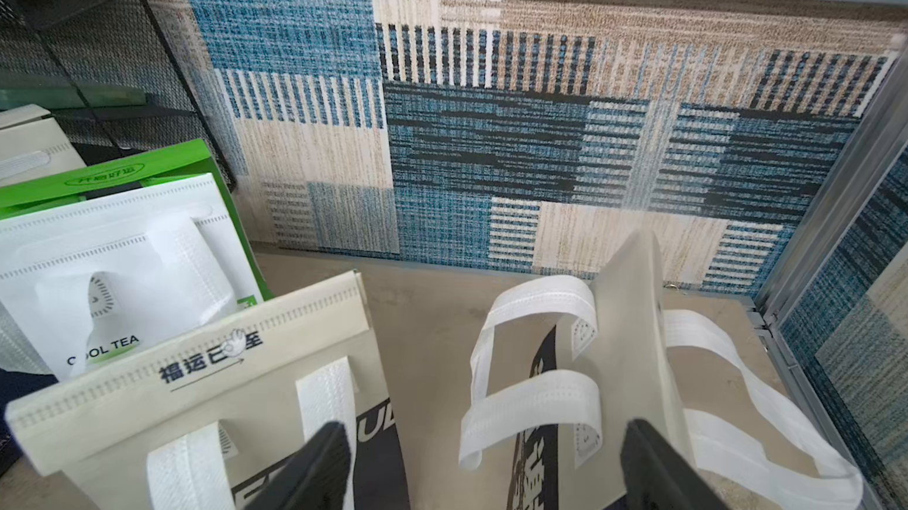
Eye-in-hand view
Input: The white strip at (821, 502): still ahead of the fingertips after they advance 10cm in the direction they face?
Output: No.
Input: how far ahead along the gripper direction is the bag at (173, 429)
Give it in centimeters. Roughly is fine. Leave out the unit.
Output: 6
Input: In the approach direction, what's the distance between the fingertips and the white handle at (556, 397) (centimeters)? Roughly is fine. Leave out the unit.
Output: 7
Input: Do the fingers need to come up or go down in the wrist cam's view to aim at the white strip at (821, 502)?
Output: down
Input: Need to know: does aligning with the white handle at (556, 397) require a leftward move of the jaws?
Output: No.
